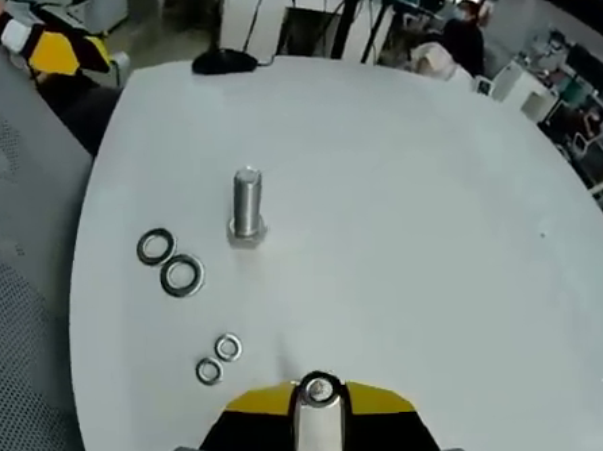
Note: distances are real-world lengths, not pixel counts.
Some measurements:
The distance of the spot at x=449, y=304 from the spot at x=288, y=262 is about 15.4 cm.
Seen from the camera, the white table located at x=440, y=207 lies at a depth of 31.3 cm.
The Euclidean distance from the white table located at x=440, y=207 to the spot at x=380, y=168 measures 8.5 cm.
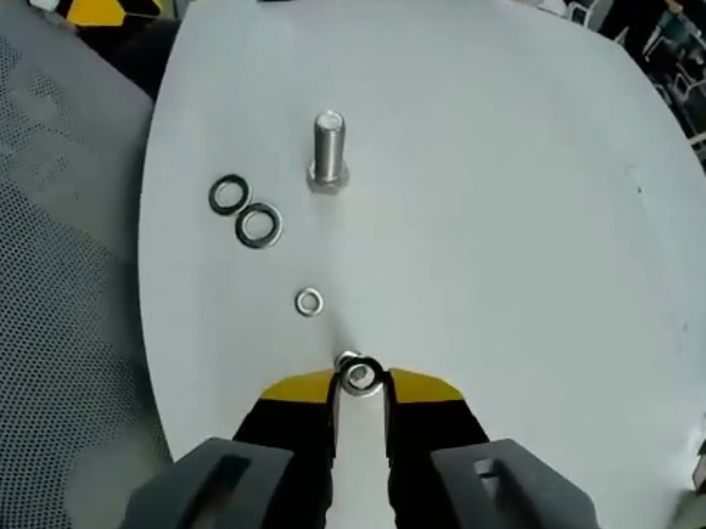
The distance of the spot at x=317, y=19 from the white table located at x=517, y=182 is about 32.0 cm.
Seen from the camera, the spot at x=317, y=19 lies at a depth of 30.0 cm.
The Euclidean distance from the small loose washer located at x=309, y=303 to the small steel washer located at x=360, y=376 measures 8.5 cm.
